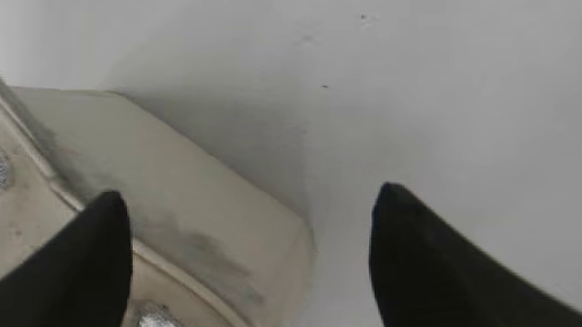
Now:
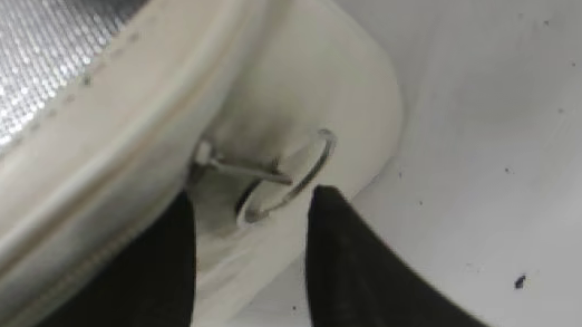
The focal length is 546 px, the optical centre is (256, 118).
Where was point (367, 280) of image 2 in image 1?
on the gripper
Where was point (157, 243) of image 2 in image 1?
on the gripper
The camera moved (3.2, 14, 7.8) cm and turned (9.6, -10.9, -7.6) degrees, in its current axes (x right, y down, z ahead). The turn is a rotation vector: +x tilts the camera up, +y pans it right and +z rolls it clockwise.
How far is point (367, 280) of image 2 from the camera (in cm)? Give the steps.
Match in image 1: it moves with the camera, so can't triangulate
Depth ≈ 8.1 cm
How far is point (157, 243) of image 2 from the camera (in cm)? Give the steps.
Match in image 1: it moves with the camera, so can't triangulate
Depth ≈ 9.3 cm
